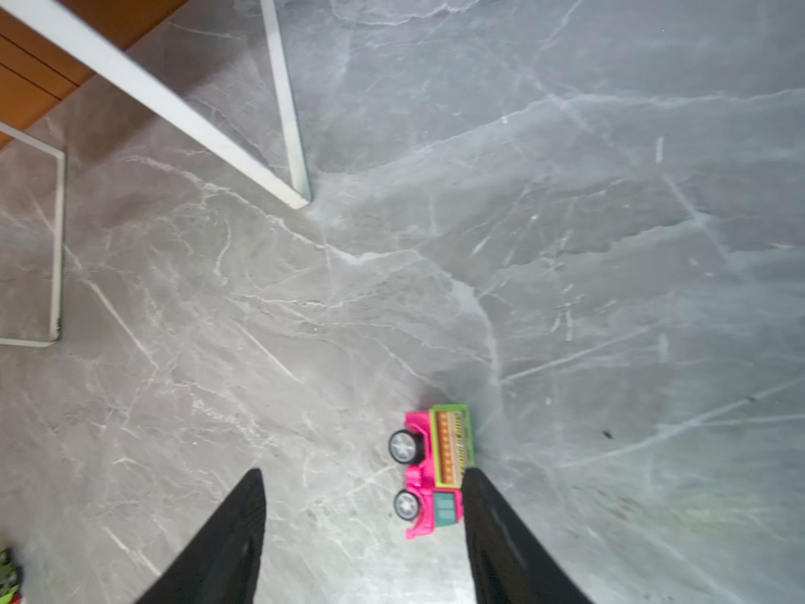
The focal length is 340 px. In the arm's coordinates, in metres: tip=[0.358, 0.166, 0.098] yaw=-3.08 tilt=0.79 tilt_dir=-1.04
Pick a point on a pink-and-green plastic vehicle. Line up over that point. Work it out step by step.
Pink-and-green plastic vehicle: at (433, 443)
Going straight down, the gripper lands at: (415, 444)
Gap right in the picture ≈ 0.007 m
Gap up in the picture ≈ 0.001 m
Picture right, in the arm's axes = (cos(yaw), sin(yaw)) = (cos(-3.08), sin(-3.08)) = (-0.998, -0.062)
Picture up, in the arm's axes = (-sin(yaw), cos(yaw)) = (0.062, -0.998)
Move = gap right × picture right + gap up × picture up = 0.007 × (-0.998, -0.062) + 0.001 × (0.062, -0.998) = (-0.007, -0.001) m
Target = tip + move = (0.358, 0.166) + (-0.007, -0.001) = (0.351, 0.165) m
Length of the move = √((-0.007)² + (-0.001)²) = 0.007 m
Lined up before moving (within 0.02 m)? 0.007 < 0.02, so yes
